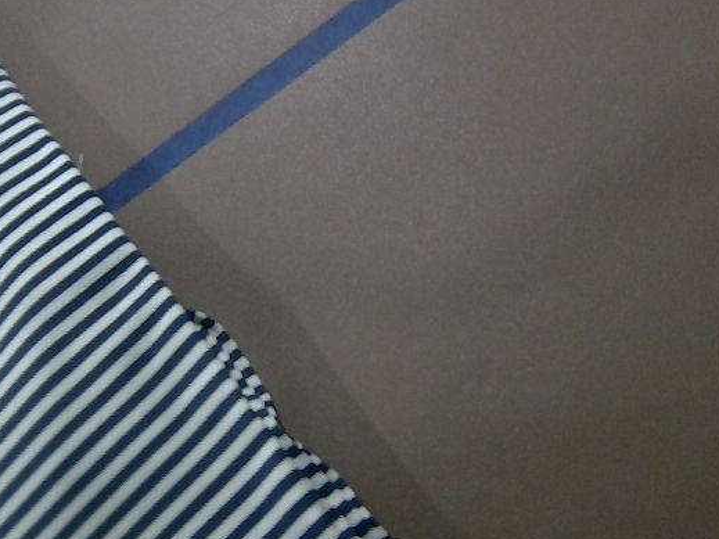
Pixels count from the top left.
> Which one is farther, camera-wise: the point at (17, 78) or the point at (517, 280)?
The point at (17, 78)
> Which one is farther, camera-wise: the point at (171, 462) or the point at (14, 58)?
The point at (14, 58)
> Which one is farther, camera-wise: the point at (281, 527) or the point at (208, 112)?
The point at (208, 112)
